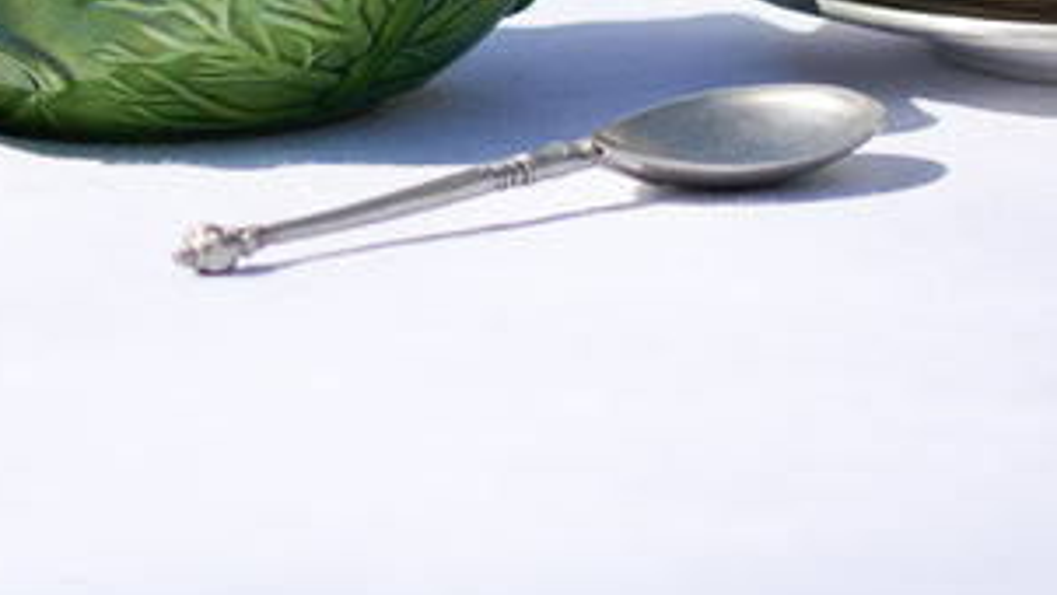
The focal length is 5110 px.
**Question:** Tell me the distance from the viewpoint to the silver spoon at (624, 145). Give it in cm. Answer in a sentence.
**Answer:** From where the picture was taken, the silver spoon at (624, 145) is about 129.8 cm away.

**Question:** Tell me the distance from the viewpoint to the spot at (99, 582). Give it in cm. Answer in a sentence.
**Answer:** From where the picture was taken, the spot at (99, 582) is about 110.7 cm away.

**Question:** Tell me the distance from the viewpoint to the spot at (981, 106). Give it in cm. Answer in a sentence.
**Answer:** From where the picture was taken, the spot at (981, 106) is about 137.3 cm away.

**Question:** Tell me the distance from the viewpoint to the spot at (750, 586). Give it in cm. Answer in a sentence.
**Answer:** From where the picture was taken, the spot at (750, 586) is about 110.1 cm away.

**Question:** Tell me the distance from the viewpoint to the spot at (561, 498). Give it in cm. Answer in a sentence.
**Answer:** From where the picture was taken, the spot at (561, 498) is about 113.6 cm away.

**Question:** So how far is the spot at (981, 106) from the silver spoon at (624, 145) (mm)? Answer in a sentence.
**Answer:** The direct distance between the spot at (981, 106) and the silver spoon at (624, 145) works out to 128 mm.

